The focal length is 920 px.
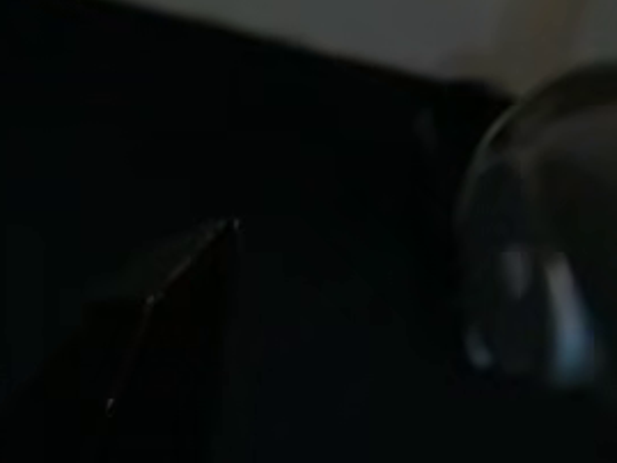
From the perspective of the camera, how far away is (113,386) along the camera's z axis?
0.083m

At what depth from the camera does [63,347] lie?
0.087 meters

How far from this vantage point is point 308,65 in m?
0.576

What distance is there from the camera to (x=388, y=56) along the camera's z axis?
23.09 inches

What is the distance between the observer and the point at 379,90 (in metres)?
0.575

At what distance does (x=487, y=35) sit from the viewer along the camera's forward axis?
58.0 cm

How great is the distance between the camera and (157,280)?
96 mm
